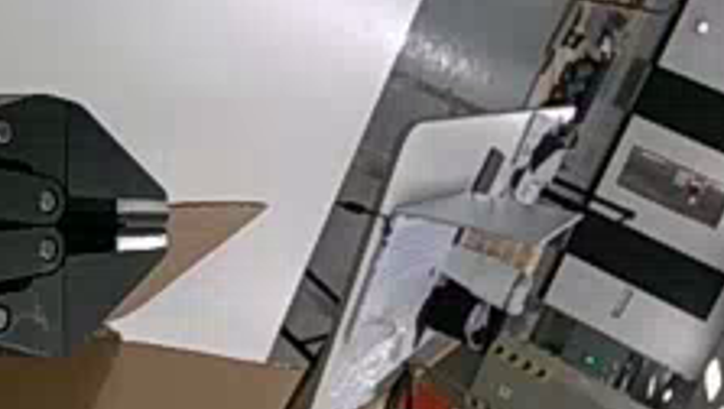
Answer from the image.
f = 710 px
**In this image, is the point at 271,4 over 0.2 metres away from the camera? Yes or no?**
yes

